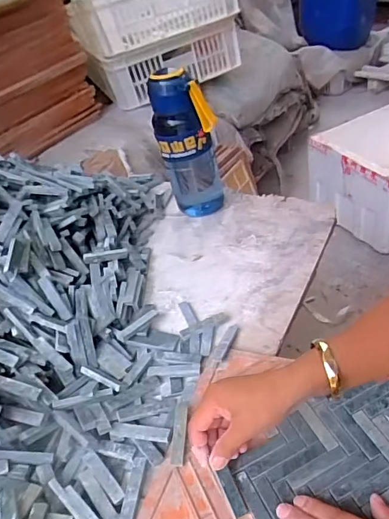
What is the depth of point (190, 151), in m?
0.67
